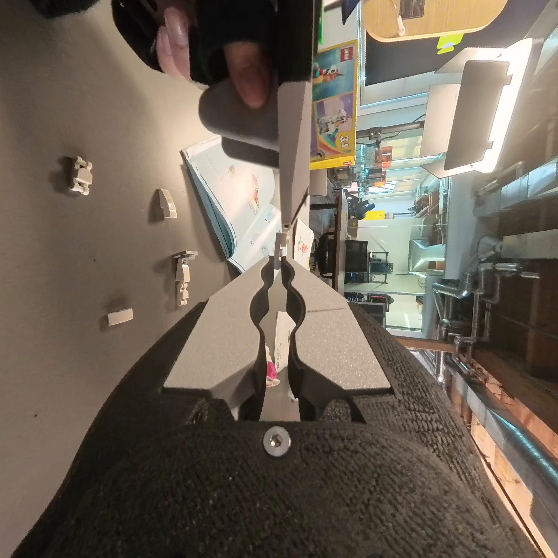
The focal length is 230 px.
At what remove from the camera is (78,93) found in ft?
0.465

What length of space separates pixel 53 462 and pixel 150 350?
5.42 inches

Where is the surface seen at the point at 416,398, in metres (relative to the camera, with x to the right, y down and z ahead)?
(0.036, 0.032, 0.062)

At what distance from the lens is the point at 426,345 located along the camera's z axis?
4.653 metres

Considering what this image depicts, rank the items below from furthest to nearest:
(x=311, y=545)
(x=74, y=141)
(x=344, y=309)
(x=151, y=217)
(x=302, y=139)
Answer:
(x=151, y=217) → (x=74, y=141) → (x=302, y=139) → (x=344, y=309) → (x=311, y=545)

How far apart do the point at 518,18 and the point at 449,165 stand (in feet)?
6.331

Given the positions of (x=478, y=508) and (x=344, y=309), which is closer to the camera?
(x=478, y=508)

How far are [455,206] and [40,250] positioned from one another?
5.624m

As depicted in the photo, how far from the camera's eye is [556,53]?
2339mm

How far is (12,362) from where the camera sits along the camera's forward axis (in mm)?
119

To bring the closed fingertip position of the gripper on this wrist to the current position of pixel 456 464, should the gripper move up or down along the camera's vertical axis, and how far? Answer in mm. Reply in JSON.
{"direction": "down", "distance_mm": 53}

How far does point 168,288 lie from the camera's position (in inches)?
8.40

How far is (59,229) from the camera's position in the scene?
13.5 centimetres

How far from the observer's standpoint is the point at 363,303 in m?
2.205

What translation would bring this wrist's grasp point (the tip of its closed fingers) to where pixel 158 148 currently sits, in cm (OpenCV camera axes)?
(-10.1, -9.7, 4.4)

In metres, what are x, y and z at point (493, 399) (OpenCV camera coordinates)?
(3.134, 1.764, 3.428)

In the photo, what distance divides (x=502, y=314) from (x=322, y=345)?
5391mm

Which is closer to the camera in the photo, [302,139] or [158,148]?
[302,139]

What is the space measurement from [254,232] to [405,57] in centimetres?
222.9

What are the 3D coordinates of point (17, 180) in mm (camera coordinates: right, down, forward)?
(-133, -50, 119)

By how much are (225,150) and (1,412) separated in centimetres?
18.8

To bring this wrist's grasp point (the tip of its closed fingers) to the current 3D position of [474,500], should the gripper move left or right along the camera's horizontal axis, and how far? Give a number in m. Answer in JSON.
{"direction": "right", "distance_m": 0.037}

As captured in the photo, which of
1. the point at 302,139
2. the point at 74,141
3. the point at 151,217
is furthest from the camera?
the point at 151,217

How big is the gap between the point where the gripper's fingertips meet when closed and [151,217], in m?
0.118

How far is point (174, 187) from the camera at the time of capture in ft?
0.707

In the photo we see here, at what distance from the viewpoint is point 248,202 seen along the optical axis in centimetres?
30.5

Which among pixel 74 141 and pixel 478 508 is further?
pixel 74 141
